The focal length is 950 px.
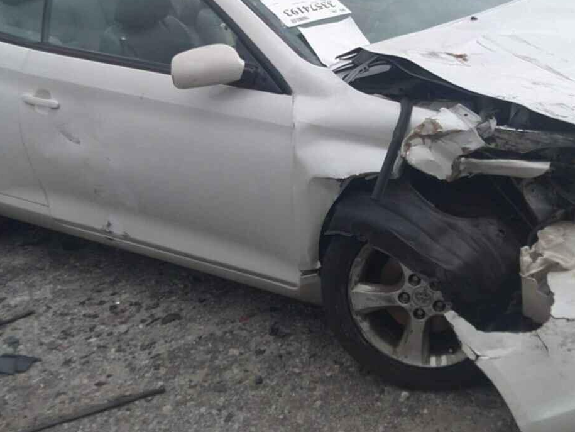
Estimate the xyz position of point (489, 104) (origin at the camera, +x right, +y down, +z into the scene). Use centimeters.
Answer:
(69, -38, 318)

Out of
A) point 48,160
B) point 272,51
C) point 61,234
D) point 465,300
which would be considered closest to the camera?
point 465,300

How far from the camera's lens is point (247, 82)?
3557 millimetres

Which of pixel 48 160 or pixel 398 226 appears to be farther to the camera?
pixel 48 160

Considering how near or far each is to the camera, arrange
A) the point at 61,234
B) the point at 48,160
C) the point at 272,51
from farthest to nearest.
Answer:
the point at 61,234
the point at 48,160
the point at 272,51

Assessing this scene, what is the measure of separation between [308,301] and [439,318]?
605 millimetres

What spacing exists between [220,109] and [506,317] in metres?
1.33

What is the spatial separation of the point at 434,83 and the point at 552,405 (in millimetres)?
1155

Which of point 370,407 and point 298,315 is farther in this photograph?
point 298,315

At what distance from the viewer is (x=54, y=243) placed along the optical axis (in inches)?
205

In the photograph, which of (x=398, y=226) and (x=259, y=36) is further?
(x=259, y=36)

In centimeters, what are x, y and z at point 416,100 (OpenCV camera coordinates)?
(45, -40, 325)

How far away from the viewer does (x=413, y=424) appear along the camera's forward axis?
10.5ft

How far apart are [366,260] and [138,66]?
134cm

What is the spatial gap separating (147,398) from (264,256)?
2.23ft

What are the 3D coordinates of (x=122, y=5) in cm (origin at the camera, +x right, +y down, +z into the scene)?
(-71, -91, 410)

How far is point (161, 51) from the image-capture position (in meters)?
3.91

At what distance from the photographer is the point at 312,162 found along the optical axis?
3331 mm

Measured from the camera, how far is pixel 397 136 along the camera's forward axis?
3142 mm

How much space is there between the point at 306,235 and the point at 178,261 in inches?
31.2

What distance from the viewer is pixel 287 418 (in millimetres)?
3324

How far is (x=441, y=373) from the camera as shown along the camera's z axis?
325 cm

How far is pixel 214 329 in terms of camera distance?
4.01 m
